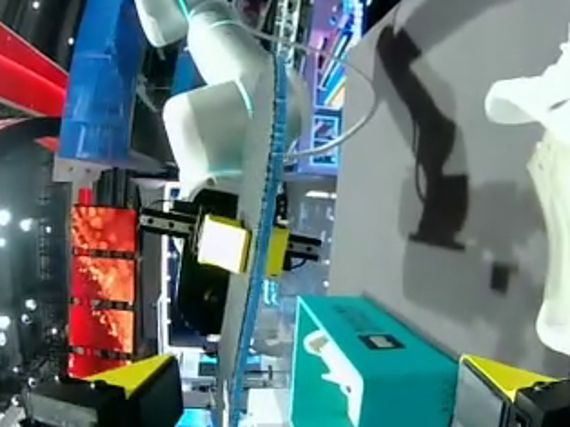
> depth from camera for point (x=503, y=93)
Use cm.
17.1 centimeters.
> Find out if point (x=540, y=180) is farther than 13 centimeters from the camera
Yes.
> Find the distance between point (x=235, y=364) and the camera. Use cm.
17.7 centimeters.
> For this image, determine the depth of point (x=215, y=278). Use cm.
28.8 centimeters.
